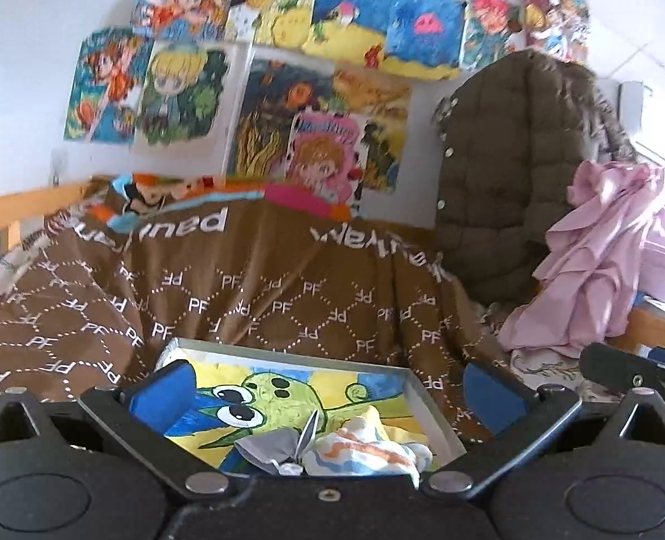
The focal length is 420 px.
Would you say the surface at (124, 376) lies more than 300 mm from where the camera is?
yes

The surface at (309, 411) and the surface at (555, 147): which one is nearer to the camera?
the surface at (309, 411)

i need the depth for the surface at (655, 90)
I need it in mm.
1248 mm

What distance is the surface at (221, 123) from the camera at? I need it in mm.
1178 mm

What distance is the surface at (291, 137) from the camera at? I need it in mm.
1224 mm

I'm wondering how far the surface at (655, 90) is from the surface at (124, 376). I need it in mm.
2035 mm

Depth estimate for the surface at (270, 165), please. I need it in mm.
1233 mm

